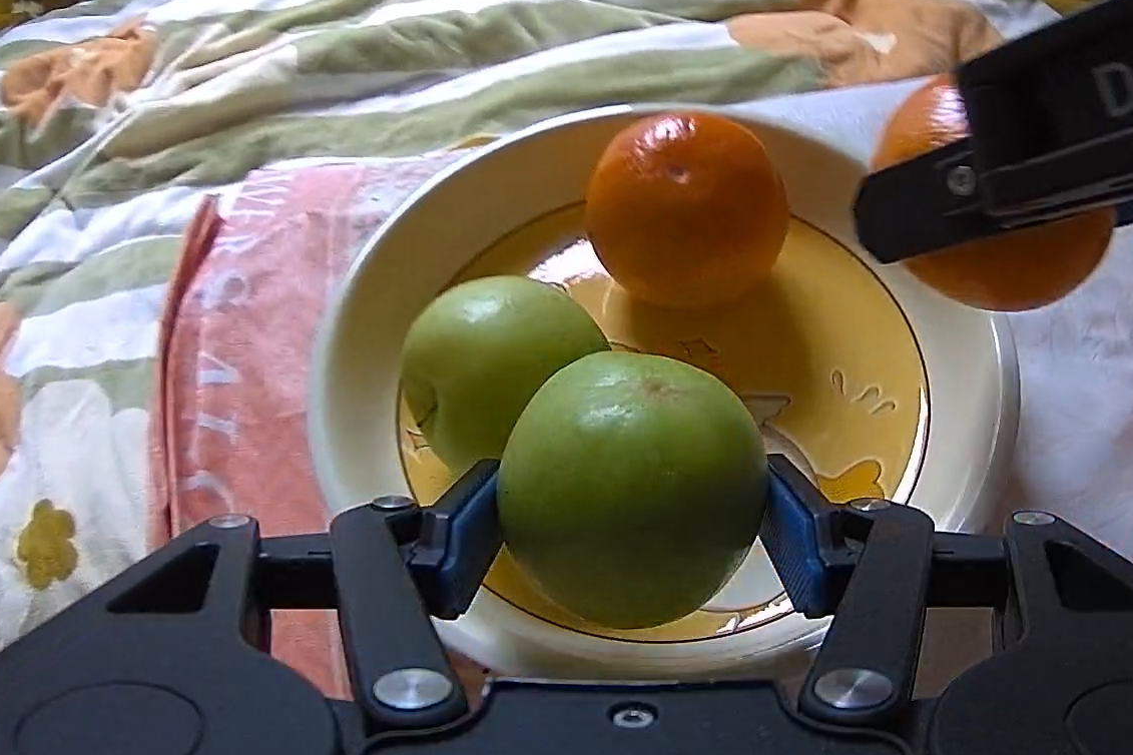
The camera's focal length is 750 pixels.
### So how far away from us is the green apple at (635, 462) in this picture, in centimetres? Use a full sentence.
Relative to the camera, the green apple at (635, 462) sits at a depth of 11.7 cm.

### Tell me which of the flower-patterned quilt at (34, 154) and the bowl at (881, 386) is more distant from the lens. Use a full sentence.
Of the flower-patterned quilt at (34, 154) and the bowl at (881, 386), the one with the larger depth is the flower-patterned quilt.

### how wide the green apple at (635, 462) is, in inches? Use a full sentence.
The width of the green apple at (635, 462) is 1.8 in.

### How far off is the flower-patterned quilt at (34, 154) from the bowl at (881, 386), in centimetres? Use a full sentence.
The bowl at (881, 386) and the flower-patterned quilt at (34, 154) are 90.7 cm apart.

